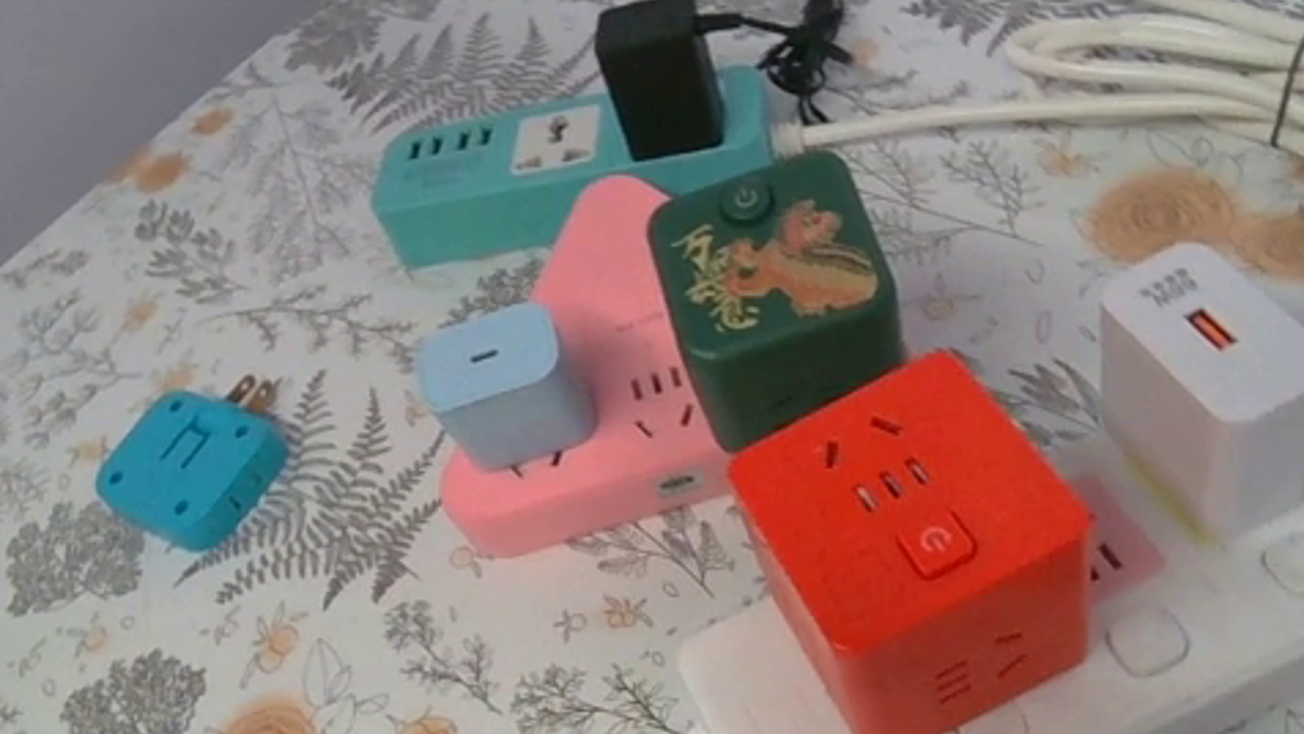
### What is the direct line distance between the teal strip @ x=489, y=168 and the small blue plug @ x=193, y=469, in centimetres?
16.2 cm or so.

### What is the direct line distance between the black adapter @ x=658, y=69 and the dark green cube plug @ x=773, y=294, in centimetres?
14.0 cm or so.

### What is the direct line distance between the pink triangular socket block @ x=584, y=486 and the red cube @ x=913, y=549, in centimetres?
13.6 cm or so.

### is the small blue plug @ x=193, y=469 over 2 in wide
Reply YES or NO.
YES

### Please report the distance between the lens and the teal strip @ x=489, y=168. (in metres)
Estimated at 0.462 m.

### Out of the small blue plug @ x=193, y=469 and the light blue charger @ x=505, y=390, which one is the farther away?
The small blue plug is the farther one.

